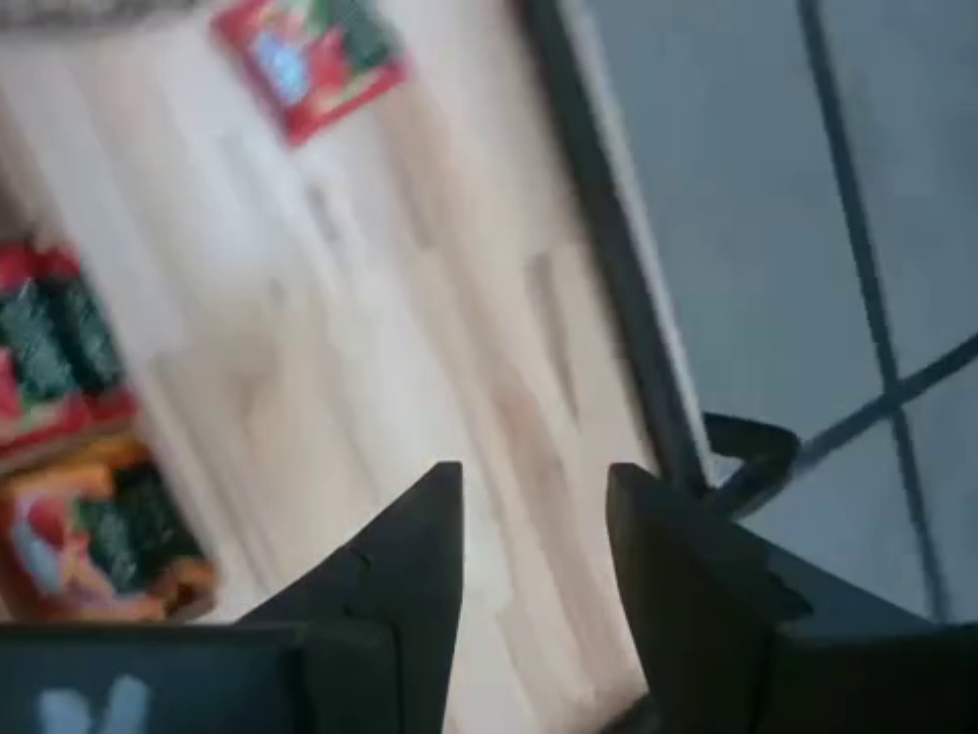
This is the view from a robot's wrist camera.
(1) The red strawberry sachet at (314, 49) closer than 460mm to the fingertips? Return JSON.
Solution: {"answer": true}
